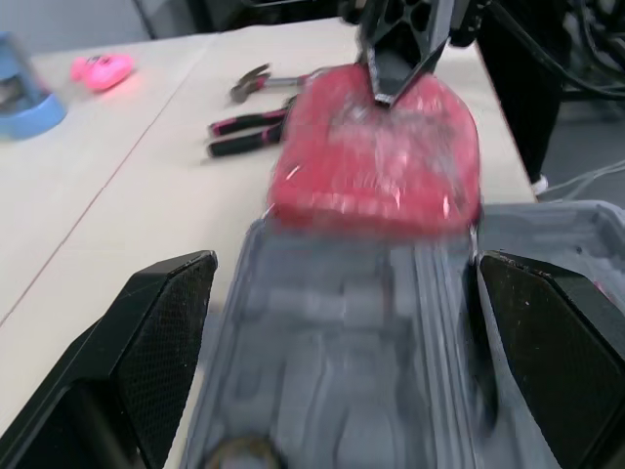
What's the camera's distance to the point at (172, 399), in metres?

0.072 m

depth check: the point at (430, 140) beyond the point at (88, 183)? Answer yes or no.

no

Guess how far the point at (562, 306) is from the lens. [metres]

0.068 m

